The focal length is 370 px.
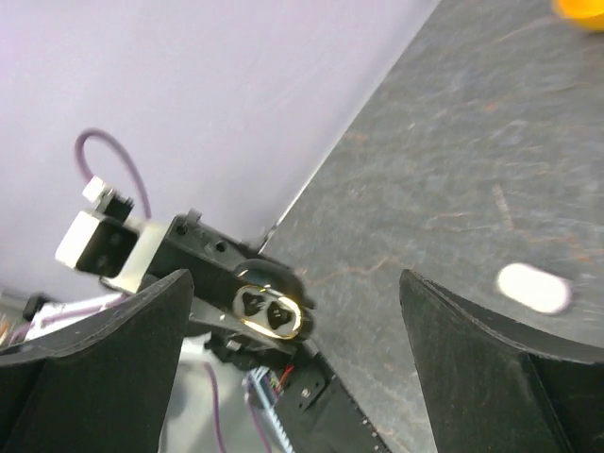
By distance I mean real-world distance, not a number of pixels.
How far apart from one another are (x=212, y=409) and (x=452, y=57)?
2.456ft

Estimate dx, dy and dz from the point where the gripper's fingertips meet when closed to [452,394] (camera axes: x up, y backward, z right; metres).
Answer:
(-0.024, 0.051, 0.042)

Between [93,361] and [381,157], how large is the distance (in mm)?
614

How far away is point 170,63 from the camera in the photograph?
62.4 centimetres

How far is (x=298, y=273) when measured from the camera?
666 millimetres

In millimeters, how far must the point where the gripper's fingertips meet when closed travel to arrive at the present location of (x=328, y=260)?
480

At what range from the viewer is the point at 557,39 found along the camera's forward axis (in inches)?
19.72

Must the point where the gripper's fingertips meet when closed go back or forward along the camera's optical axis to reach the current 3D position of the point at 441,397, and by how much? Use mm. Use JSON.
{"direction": "back", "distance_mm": 43}

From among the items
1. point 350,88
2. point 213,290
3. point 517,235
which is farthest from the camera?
point 350,88

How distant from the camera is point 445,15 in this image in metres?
0.686

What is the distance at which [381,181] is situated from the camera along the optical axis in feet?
2.028

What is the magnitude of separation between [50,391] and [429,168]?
0.564 m

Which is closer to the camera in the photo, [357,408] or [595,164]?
[595,164]

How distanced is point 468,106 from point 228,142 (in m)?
0.434

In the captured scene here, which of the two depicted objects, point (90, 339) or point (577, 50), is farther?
point (577, 50)

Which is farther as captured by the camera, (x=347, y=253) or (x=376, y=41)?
(x=376, y=41)

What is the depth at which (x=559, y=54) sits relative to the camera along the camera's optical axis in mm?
490

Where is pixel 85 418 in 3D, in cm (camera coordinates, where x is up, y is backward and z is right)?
(-3.9, -7.4, -4.4)

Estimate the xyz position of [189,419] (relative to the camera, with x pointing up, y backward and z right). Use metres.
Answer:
(-0.369, -0.702, -0.213)

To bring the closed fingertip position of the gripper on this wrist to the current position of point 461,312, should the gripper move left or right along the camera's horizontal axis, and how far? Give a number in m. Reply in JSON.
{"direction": "right", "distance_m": 0.045}

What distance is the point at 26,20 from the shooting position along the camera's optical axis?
51.8 cm

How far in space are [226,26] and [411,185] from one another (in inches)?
16.48

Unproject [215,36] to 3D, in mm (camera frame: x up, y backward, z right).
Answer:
(332, -637, -147)

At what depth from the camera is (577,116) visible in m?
0.438

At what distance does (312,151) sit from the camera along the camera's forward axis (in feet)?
2.704

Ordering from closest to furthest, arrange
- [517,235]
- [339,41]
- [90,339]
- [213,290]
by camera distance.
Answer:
[90,339]
[213,290]
[517,235]
[339,41]

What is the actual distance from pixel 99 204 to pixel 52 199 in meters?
0.457
